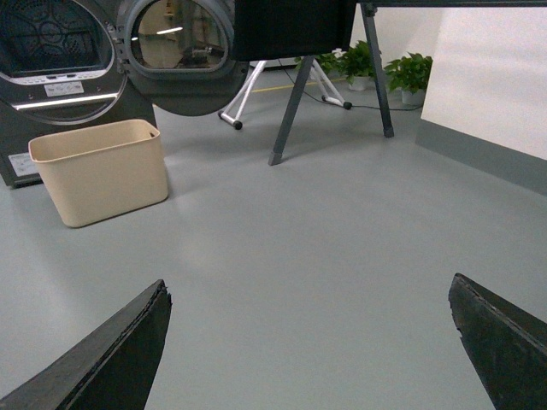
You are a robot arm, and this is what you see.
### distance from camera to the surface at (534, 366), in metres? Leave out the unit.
0.071

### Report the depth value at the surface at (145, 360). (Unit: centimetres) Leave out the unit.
8.5

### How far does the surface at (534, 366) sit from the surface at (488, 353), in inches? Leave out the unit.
0.5

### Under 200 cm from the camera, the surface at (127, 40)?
yes

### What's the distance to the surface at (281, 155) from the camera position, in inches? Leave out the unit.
59.3

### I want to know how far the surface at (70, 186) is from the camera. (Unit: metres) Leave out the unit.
1.042

